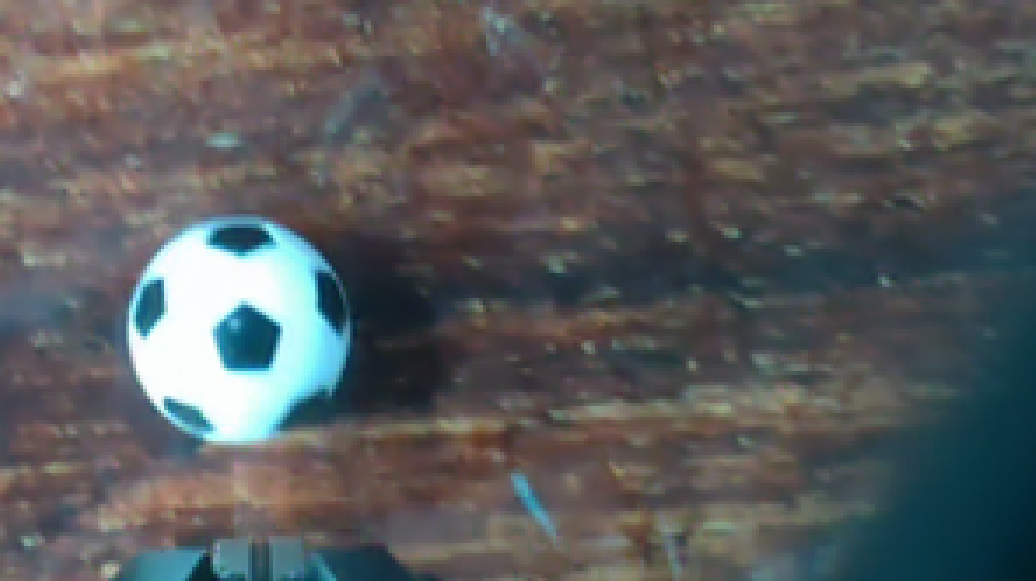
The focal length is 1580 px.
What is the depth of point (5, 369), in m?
0.28
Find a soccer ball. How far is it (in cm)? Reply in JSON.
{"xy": [243, 323], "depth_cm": 24.8}
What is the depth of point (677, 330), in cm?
26.8
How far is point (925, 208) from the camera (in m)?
0.26
